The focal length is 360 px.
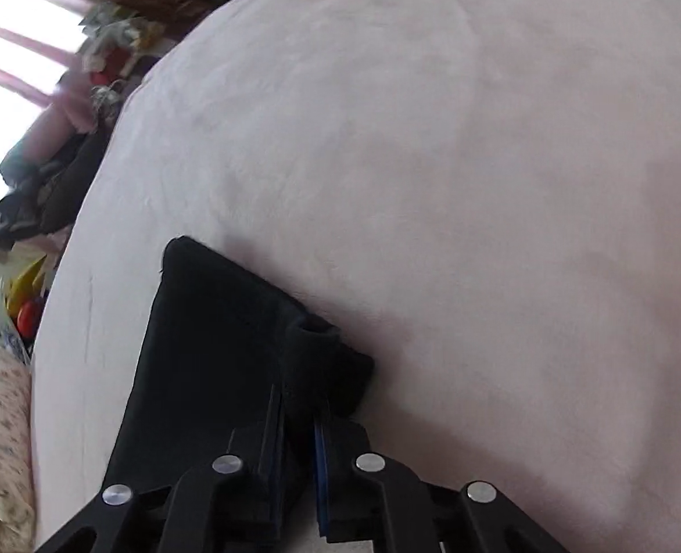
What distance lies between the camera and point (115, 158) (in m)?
0.625

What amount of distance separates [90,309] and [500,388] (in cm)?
46.8

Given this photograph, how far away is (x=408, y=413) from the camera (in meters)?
0.094

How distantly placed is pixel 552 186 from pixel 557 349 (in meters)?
0.046

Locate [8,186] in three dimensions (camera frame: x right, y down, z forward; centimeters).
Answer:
(-135.3, -42.0, 97.9)

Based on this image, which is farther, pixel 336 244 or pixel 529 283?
pixel 336 244

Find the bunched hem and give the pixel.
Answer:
[319, 356]

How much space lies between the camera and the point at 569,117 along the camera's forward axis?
0.297 ft

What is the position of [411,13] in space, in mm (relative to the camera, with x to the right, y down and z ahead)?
(44, -146, 158)

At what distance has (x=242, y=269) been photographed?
0.524 ft

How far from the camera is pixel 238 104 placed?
9.70 inches

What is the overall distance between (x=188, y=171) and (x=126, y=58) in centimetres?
184.5

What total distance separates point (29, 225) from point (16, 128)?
87.2cm

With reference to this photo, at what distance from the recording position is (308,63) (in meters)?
0.203

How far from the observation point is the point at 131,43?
1.301m

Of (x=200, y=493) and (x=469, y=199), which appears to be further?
(x=469, y=199)

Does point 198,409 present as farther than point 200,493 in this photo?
Yes

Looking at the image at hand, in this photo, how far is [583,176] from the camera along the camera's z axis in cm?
8.4
